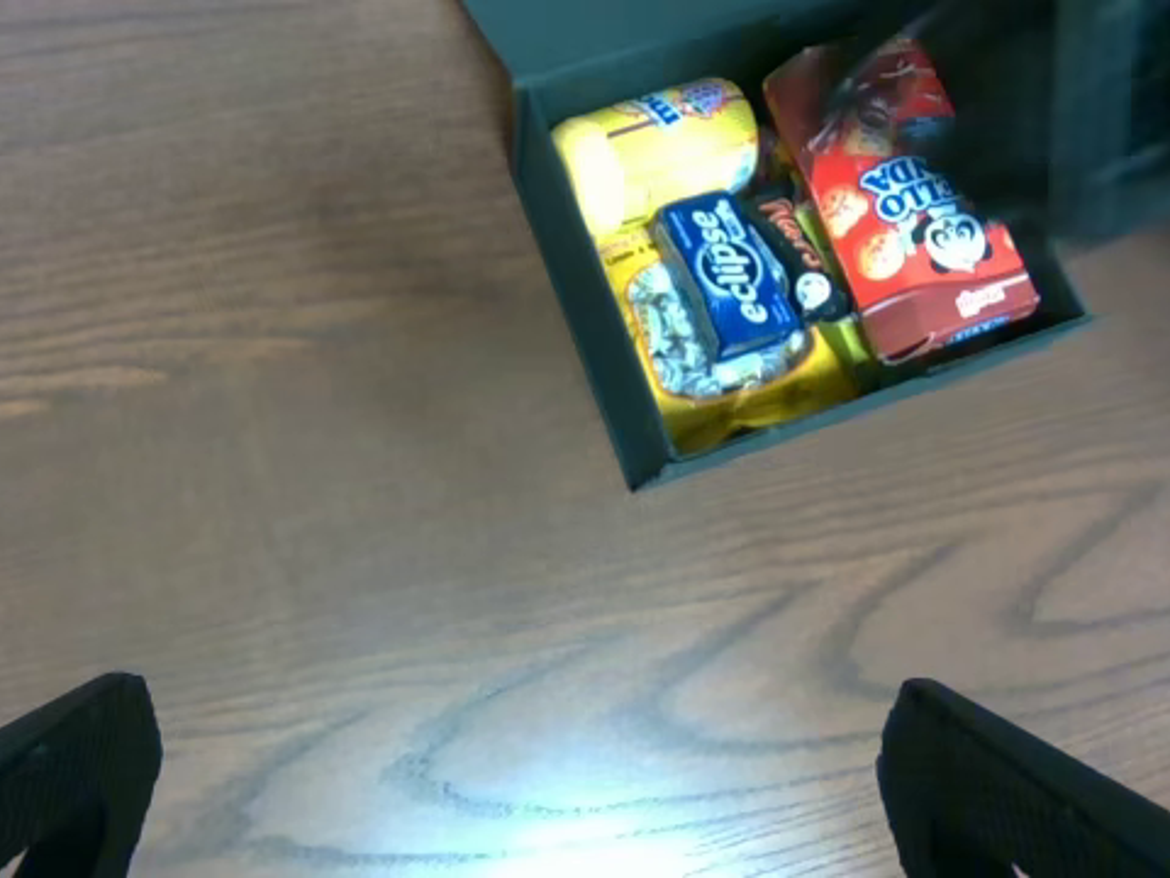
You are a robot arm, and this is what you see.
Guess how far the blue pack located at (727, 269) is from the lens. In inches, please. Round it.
I'd estimate 14 in.
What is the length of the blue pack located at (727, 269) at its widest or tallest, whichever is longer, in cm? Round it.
Roughly 8 cm at its longest.
